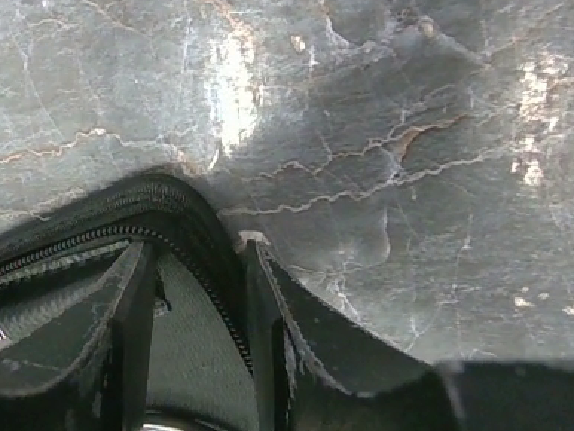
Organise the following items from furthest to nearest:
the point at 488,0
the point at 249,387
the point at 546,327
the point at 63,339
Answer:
the point at 249,387
the point at 546,327
the point at 488,0
the point at 63,339

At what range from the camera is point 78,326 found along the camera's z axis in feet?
0.296

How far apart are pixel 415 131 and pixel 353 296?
0.149ft

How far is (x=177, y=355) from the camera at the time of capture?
0.551 feet

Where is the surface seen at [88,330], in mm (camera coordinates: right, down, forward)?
(-31, 18, 88)

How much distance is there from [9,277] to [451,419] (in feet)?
0.522

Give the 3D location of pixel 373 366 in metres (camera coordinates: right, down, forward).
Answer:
(0.011, 0.019, 0.077)

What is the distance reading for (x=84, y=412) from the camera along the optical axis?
2.64 inches

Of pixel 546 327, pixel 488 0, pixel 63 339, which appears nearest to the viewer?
pixel 63 339

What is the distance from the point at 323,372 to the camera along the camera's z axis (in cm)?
7.3

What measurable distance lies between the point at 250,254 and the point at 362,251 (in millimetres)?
27

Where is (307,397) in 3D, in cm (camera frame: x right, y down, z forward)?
(0.2, 2.1, 7.1)

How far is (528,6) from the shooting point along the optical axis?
0.385 feet

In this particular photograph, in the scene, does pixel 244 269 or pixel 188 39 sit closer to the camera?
pixel 188 39

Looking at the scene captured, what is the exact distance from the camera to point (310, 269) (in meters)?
0.152

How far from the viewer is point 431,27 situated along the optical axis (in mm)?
122

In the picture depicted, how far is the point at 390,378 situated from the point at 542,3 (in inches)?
3.30

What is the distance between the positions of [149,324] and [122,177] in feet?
0.134

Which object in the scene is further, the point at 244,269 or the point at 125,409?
the point at 244,269

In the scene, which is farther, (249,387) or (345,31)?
(249,387)

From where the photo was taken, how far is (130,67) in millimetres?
141

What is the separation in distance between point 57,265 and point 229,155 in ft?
0.200

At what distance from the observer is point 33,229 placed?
16.8 centimetres
